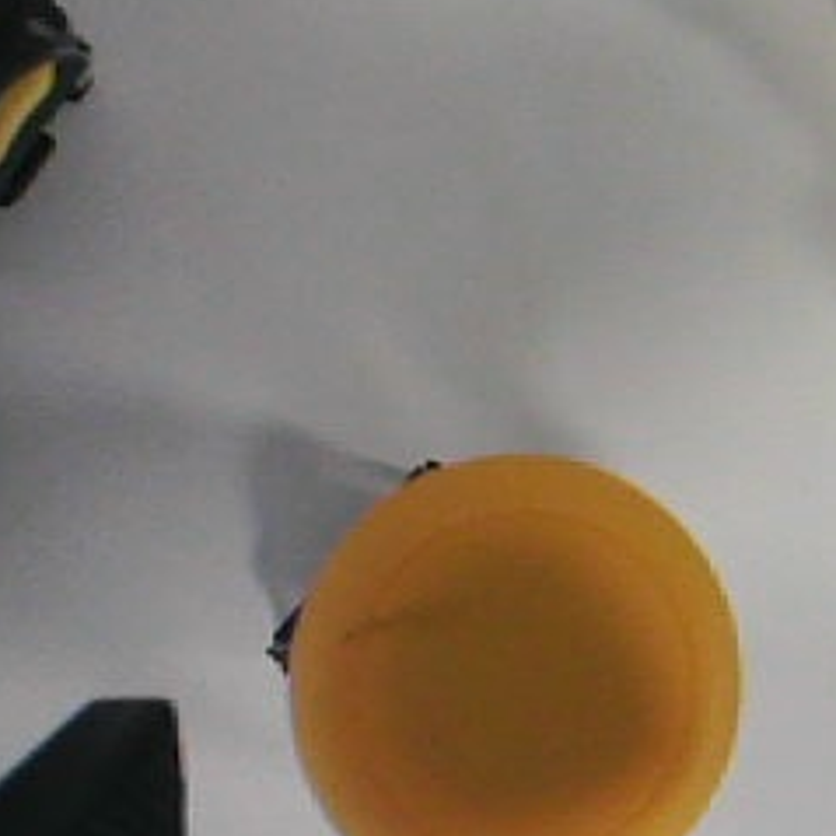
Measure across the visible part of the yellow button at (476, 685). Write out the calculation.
True size: about 3.8 cm
Edges: (292, 685), (739, 685)
Size in pixels = 739 - 292 = 447 px
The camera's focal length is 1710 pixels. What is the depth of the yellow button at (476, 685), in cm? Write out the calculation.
Distance = focal length * true size / size in pixels = 1710 * 3.8 / 447 = 14.5 cm
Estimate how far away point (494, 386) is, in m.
0.23
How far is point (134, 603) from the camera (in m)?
0.21
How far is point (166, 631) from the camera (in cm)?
21.6
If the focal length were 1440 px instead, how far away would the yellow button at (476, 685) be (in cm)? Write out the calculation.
Distance = focal length * true size / size in pixels = 1440 * 3.8 / 447 = 12.2 cm
